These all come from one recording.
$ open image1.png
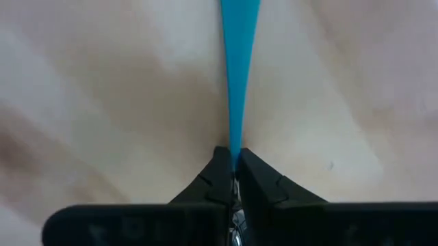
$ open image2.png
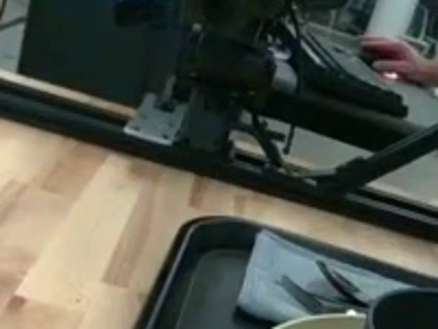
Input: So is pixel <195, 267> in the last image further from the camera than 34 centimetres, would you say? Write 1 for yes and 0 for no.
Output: 1
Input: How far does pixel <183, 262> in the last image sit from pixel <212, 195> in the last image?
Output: Approx. 18.1 centimetres
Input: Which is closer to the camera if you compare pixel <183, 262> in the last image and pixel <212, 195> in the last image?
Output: Pixel <183, 262> in the last image
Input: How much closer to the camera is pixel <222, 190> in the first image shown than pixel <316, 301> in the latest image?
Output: 42.3 centimetres
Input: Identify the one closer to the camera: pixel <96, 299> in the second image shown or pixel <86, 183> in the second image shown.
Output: Pixel <96, 299> in the second image shown
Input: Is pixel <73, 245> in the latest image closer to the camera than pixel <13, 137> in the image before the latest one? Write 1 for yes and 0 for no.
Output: 0
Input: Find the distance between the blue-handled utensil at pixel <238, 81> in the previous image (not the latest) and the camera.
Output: Approx. 9.4 centimetres
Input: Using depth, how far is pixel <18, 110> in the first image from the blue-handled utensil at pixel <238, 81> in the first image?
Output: Approx. 9.8 centimetres
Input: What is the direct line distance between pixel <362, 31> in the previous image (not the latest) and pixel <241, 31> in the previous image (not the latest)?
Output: Approx. 4.9 centimetres
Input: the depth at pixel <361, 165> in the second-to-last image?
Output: Approx. 11.6 centimetres
